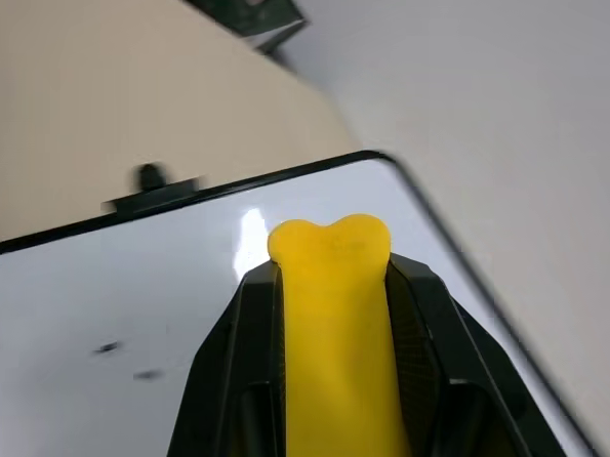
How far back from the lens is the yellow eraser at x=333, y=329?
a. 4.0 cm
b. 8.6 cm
b. 8.6 cm
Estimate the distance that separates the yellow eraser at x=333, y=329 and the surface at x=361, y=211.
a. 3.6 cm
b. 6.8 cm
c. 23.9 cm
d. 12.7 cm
b. 6.8 cm
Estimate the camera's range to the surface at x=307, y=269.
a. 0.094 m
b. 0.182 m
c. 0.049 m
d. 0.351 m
a. 0.094 m
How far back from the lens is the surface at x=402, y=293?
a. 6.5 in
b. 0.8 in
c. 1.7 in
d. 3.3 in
d. 3.3 in
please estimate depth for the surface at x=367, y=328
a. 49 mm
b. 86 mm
b. 86 mm
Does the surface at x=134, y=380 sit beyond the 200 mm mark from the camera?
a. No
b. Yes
a. No
